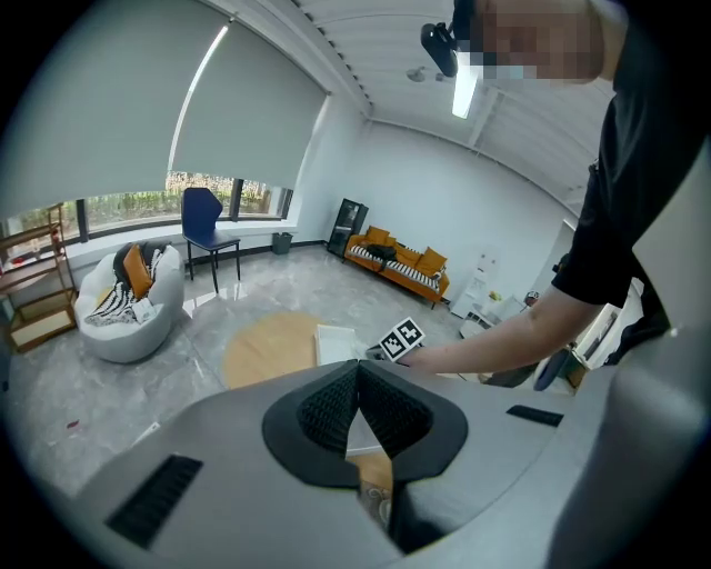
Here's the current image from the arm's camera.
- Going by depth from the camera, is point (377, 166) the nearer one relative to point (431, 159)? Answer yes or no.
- No
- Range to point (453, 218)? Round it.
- Approximately 9 ft
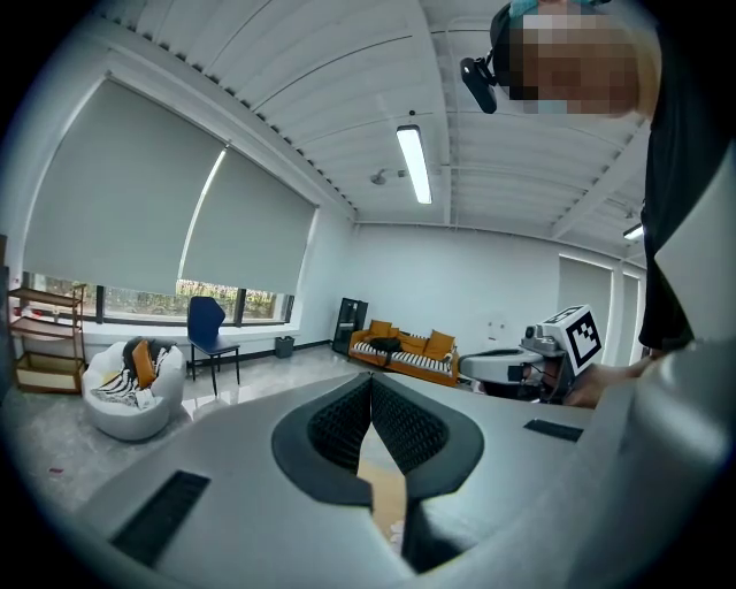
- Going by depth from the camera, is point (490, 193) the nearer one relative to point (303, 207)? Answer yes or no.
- Yes
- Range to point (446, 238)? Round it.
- Approximately 10 ft
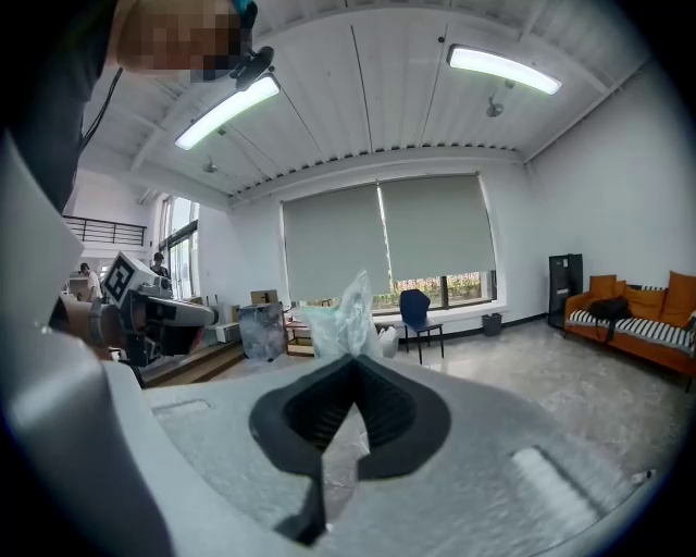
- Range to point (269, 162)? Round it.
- Approximately 7 ft
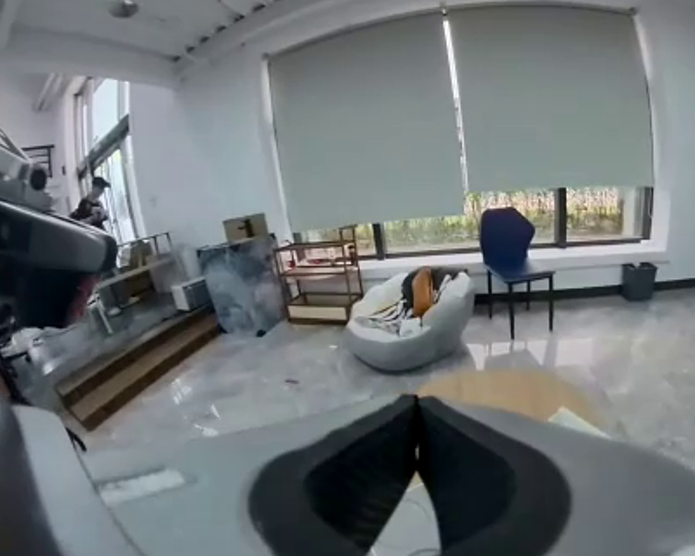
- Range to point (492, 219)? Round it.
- Approximately 6 ft
